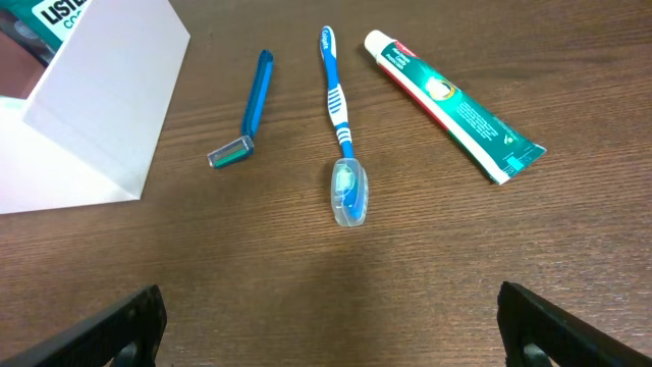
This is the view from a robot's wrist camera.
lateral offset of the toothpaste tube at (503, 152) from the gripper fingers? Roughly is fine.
Close to 10 centimeters right.
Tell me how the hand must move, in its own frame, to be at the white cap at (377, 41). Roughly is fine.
Move the gripper 4 centimeters right, 6 centimeters up and 19 centimeters forward.
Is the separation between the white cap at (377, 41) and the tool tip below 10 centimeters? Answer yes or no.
No
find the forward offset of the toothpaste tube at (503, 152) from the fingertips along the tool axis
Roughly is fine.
About 11 centimeters, forward only.
